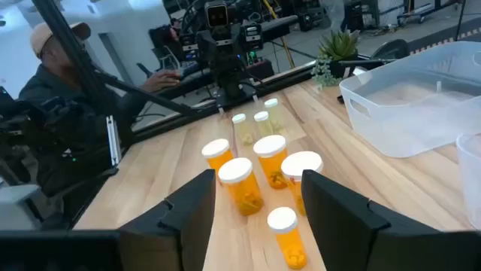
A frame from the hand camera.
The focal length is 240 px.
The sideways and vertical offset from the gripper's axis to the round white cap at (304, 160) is 6.2 centimetres right and 6.5 centimetres down.
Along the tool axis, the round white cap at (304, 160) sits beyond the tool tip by 15.1 centimetres.
